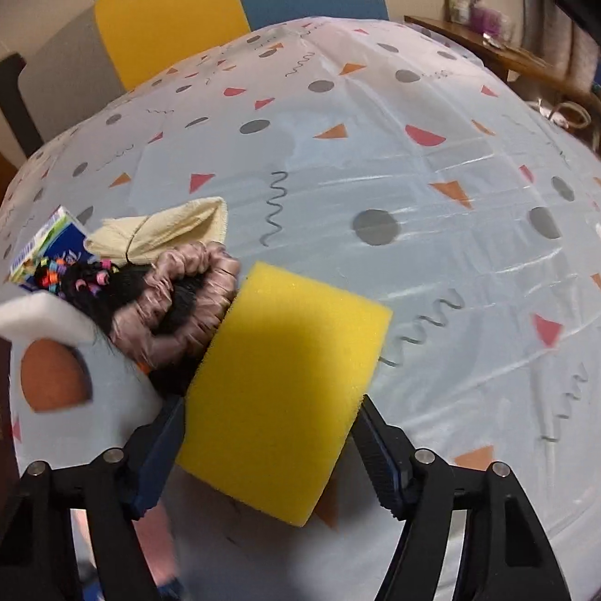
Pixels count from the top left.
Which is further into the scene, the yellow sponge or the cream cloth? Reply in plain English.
Between the yellow sponge and the cream cloth, the one lying at greater depth is the cream cloth.
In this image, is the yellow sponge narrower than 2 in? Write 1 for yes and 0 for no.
0
